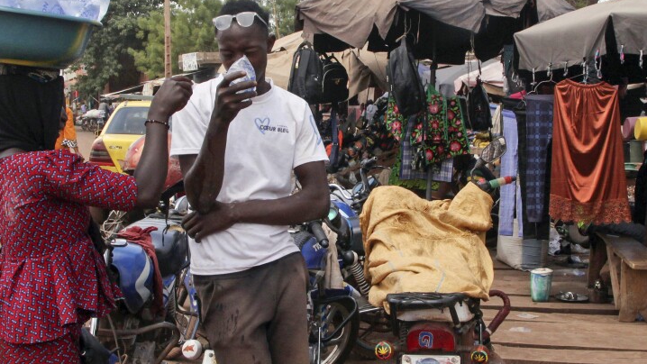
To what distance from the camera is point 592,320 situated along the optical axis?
6.08 metres

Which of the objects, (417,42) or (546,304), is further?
(417,42)

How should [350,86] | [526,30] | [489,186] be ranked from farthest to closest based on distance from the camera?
[350,86] > [526,30] > [489,186]

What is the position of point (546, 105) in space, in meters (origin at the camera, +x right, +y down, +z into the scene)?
(2.11, -0.72, 7.10)

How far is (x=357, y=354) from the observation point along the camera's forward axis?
5571 mm

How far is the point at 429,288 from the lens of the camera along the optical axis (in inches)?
151

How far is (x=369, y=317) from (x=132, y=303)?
182 cm

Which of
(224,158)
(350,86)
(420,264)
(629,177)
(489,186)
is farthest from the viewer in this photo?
(350,86)

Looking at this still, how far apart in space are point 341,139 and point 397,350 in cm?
893

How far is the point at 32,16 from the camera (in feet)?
8.38

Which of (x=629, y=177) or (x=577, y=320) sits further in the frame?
(x=629, y=177)

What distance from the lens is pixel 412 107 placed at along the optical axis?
24.4 feet

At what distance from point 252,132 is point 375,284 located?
167cm

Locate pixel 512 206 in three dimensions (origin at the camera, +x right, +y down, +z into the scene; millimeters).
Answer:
(1871, 245, 7445)

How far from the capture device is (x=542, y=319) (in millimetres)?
6077

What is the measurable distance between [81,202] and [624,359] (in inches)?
157

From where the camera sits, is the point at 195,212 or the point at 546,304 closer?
the point at 195,212

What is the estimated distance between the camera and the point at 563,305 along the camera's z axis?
6398 mm

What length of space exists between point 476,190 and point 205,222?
2393 mm

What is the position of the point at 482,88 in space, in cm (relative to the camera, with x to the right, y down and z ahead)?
(176, -103, 833)

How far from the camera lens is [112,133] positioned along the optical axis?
41.5ft

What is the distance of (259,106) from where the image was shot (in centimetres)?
275

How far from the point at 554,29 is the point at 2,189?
209 inches
